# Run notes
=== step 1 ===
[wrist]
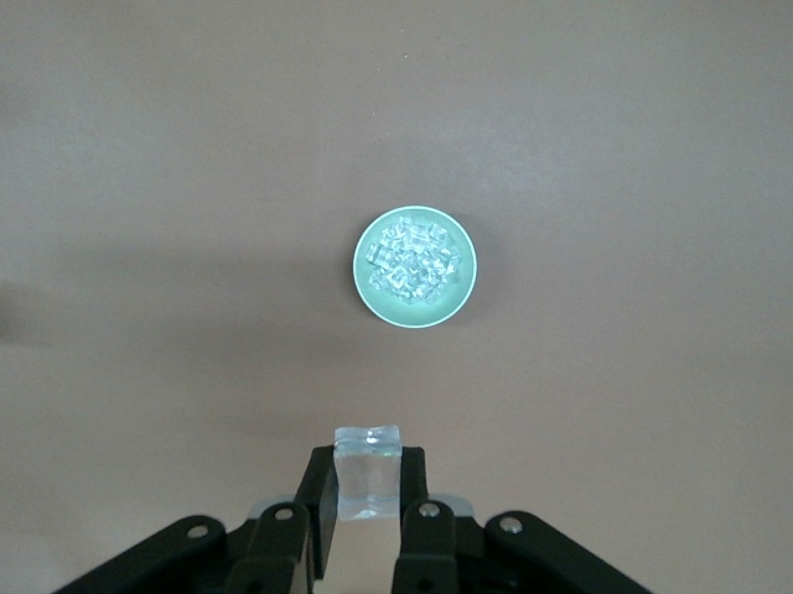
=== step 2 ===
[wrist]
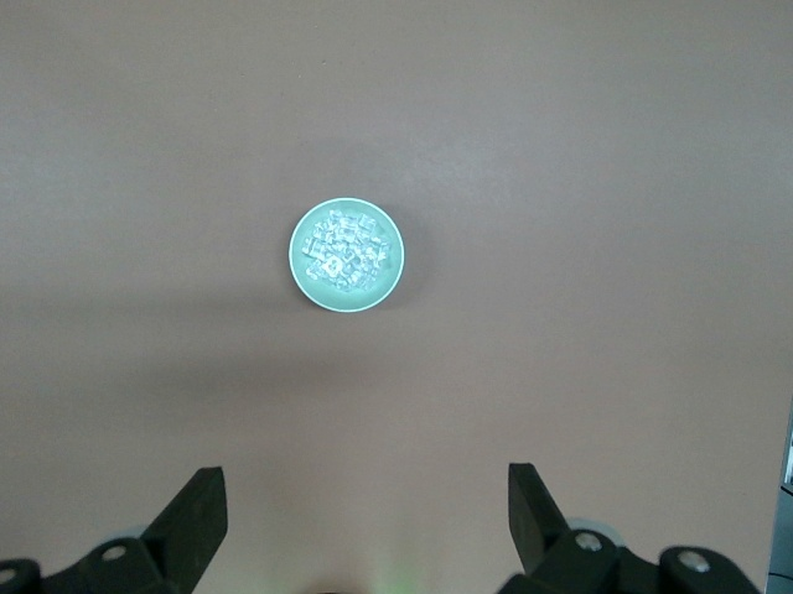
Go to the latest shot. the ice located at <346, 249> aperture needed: 96 mm
